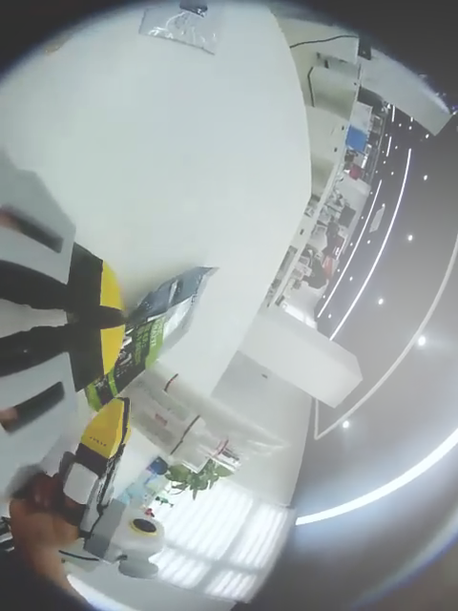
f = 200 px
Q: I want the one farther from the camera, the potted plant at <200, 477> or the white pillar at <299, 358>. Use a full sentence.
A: As for the potted plant at <200, 477> and the white pillar at <299, 358>, the farther away is the white pillar.
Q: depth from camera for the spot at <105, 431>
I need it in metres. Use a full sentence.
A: Looking through the camera, the spot at <105, 431> is about 0.11 m away.
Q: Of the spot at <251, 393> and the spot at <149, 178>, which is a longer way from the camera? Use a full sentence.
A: Of the two, the spot at <251, 393> and the spot at <149, 178>, the farther is the spot at <251, 393>.
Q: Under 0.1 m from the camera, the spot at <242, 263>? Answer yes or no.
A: no
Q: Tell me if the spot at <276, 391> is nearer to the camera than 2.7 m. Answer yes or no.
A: no
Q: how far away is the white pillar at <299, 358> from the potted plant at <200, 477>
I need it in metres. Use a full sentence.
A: The vector from the potted plant at <200, 477> to the white pillar at <299, 358> has a length of 2.23 m.
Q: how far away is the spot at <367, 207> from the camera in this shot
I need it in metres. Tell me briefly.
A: The scene depth at the spot at <367, 207> is 3.82 m.
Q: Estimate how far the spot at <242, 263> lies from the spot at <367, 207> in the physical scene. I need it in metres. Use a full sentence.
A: The direct distance between the spot at <367, 207> and the spot at <242, 263> works out to 6.11 m.
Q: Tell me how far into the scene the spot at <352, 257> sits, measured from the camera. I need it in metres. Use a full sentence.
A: Relative to the camera, the spot at <352, 257> sits at a depth of 4.42 m.
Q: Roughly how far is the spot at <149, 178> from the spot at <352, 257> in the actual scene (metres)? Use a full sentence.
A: The estimated distance from the spot at <352, 257> to the spot at <149, 178> is 5.90 m.
